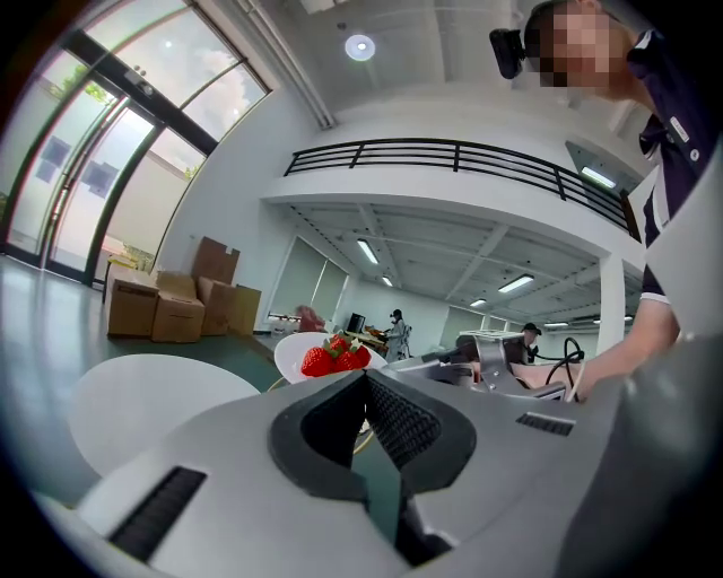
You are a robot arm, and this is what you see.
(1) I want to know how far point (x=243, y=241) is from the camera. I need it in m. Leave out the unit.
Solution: 2.591
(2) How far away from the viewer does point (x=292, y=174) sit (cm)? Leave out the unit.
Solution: 283.2
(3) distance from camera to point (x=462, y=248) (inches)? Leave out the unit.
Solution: 109.7
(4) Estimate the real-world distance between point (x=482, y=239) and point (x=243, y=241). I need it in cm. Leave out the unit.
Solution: 397.0
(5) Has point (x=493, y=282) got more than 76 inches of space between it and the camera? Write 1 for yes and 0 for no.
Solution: 1
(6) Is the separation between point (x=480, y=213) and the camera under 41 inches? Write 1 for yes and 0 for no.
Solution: 0
